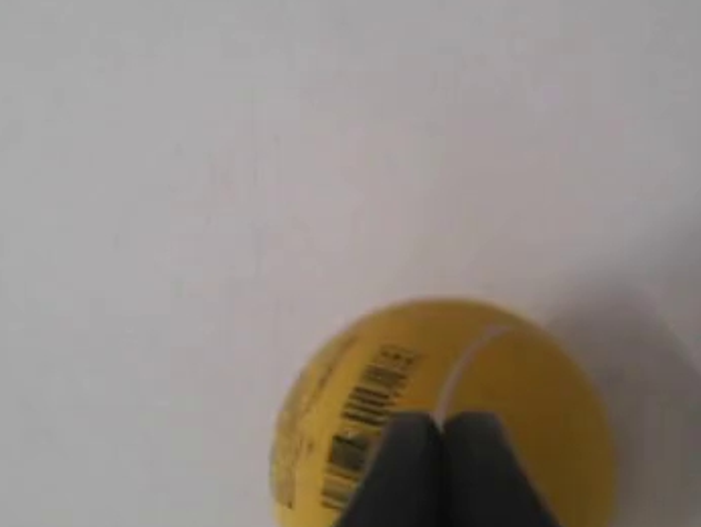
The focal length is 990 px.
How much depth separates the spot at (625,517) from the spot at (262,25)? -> approx. 80 millimeters
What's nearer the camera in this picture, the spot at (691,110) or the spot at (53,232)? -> the spot at (691,110)
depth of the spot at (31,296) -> approx. 269 millimeters
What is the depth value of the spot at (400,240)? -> approx. 226 millimeters
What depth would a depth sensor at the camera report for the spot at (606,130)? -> approx. 213 millimeters
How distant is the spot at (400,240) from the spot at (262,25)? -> approx. 79 millimeters
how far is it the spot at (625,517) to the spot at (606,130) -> approx. 81 millimeters
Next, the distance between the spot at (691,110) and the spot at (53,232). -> approx. 167 millimeters
